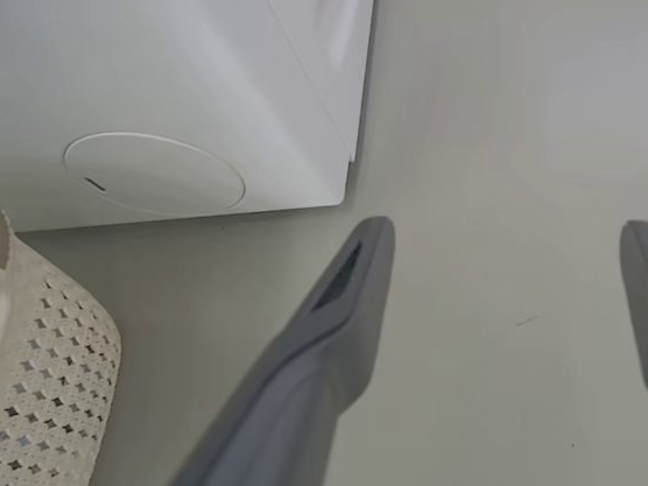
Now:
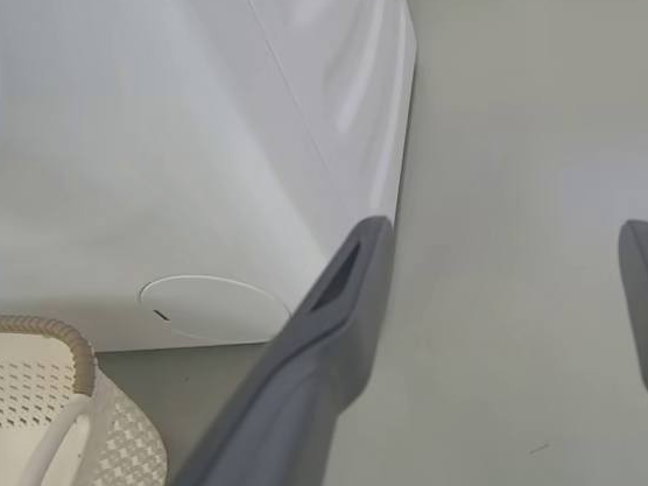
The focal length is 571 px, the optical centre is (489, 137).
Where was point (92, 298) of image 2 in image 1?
[12, 167]
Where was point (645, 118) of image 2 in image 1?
out of view
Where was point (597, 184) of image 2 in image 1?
[593, 38]
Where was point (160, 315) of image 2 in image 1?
[95, 184]
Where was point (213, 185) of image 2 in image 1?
[114, 11]
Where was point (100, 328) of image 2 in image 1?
[33, 202]
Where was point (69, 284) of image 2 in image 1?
out of view
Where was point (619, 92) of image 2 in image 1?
out of view
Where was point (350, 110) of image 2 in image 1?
out of view
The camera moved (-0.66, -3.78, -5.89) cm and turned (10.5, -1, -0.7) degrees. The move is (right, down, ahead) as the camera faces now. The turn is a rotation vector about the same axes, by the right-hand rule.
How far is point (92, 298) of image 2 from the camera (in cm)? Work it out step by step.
Same point in image 1: (12, 167)
Lens distortion: too large to triangulate
Depth ≈ 39.8 cm
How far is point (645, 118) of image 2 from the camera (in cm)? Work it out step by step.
Same point in image 1: out of view, so can't triangulate
Depth ≈ 58.6 cm
